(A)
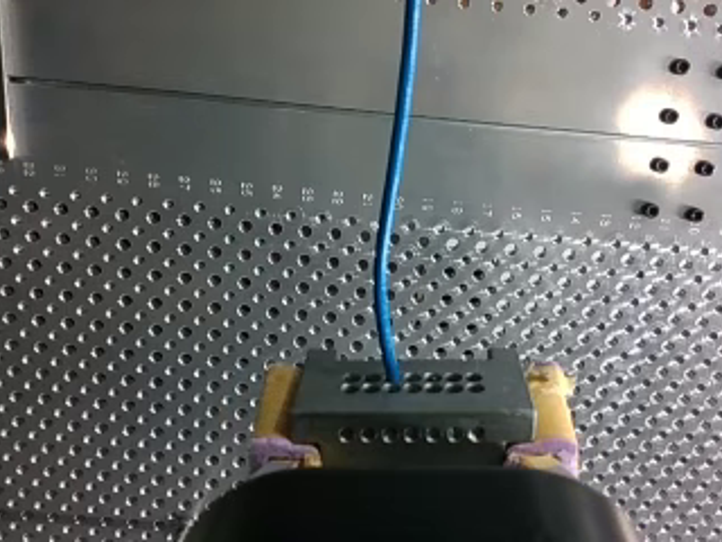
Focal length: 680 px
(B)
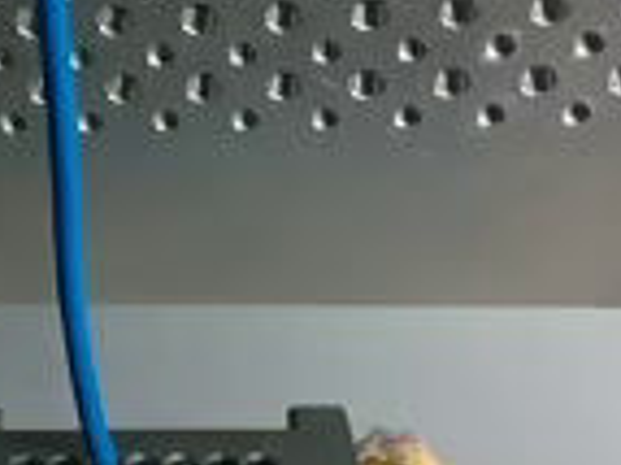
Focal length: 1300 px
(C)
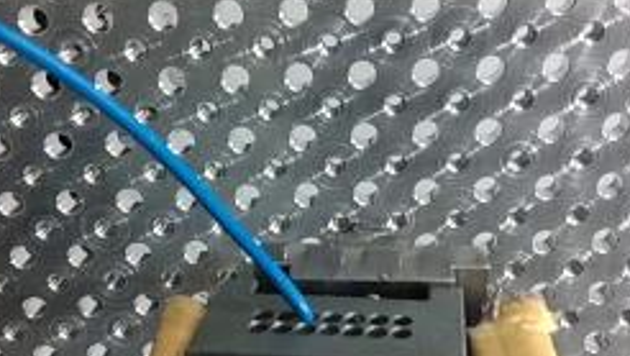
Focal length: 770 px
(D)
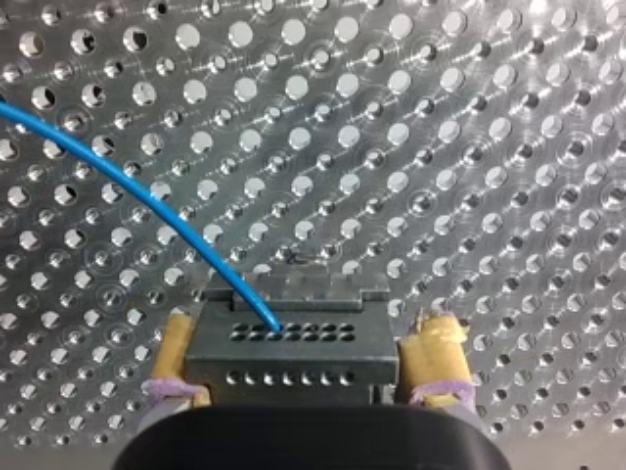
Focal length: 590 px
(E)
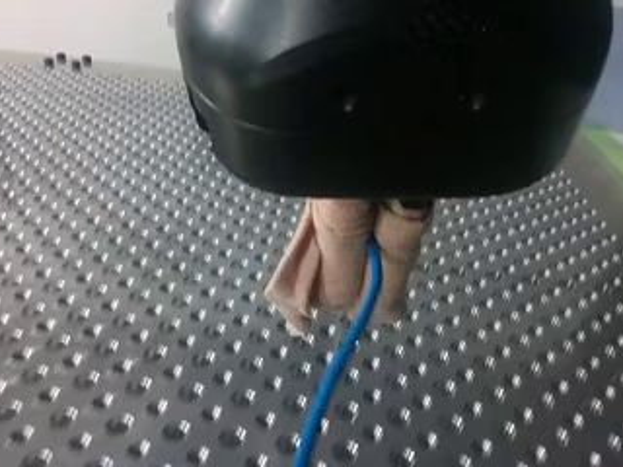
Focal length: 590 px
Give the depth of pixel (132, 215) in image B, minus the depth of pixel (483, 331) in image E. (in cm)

7.0 cm

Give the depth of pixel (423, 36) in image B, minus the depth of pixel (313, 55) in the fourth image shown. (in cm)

7.7 cm

